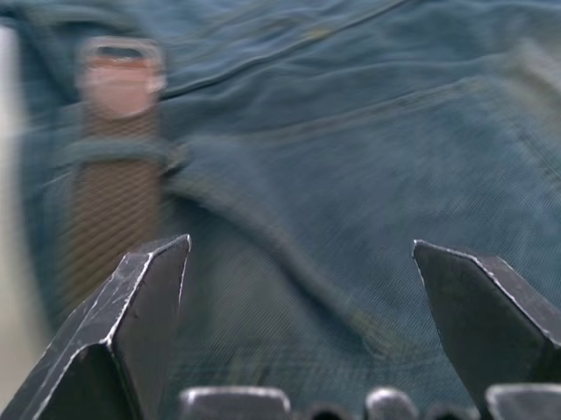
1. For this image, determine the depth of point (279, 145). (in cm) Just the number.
19.1
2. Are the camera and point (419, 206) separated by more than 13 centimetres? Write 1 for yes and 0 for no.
1
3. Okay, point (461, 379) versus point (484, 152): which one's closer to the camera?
point (461, 379)
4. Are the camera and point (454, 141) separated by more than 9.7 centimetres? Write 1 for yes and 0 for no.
1
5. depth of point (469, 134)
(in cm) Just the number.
18.9
